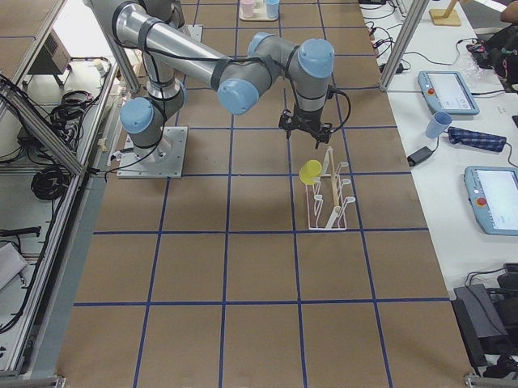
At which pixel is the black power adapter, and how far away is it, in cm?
(422, 153), 129.6 cm
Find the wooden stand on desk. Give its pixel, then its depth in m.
(447, 17), 1.795 m
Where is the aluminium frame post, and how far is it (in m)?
(394, 63), 1.273 m
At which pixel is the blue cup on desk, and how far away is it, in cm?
(439, 122), 129.8 cm
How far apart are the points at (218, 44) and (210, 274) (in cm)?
121.2
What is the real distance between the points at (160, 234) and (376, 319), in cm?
76.2
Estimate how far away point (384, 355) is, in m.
0.87
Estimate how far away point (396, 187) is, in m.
1.15
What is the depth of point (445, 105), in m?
1.42
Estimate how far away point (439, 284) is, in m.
0.97
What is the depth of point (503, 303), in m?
0.92
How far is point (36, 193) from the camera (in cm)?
186.6
